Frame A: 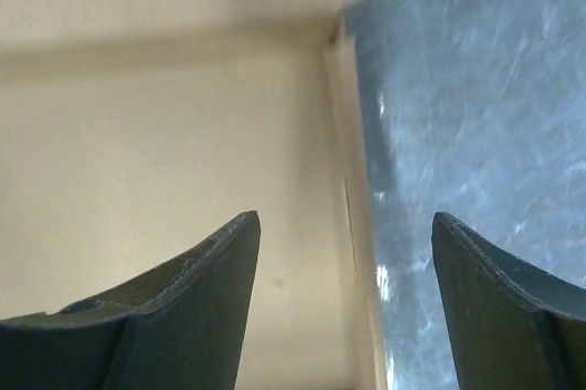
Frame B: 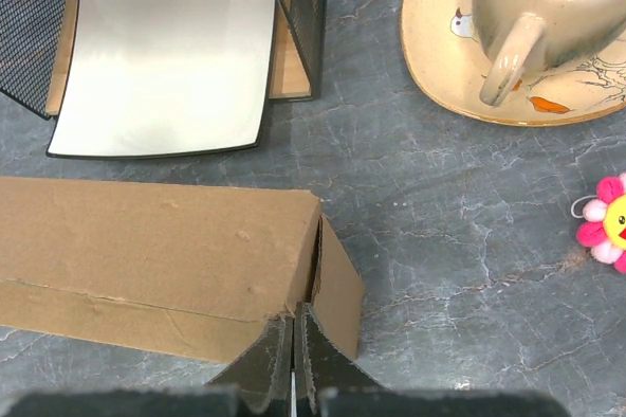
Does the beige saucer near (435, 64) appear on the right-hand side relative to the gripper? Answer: Yes
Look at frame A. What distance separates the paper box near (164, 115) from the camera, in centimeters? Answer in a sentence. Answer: Relative to the camera, the paper box near (164, 115) sits at a depth of 18.9 cm.
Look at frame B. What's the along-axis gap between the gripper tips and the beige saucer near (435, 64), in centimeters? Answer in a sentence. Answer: The remaining forward travel before the fingers are even with the beige saucer near (435, 64) is 24.9 cm.
